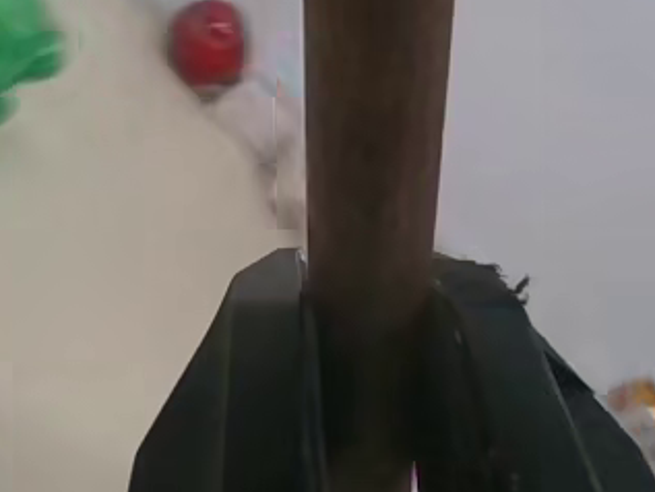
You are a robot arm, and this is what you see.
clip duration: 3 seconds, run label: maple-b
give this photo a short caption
gripper holding a brown rod
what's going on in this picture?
a dark gripper is up close with a brown rod-like object, with a pale surface and a few blurry colourful things in the background.
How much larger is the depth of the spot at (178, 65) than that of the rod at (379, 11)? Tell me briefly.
Close to 47.5 centimeters.
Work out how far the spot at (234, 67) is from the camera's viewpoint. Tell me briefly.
I'd say 54.4 centimeters.
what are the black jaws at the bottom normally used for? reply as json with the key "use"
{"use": "gripping and holding objects"}
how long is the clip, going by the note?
the clip is 3 seconds long.
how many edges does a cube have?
12 edges
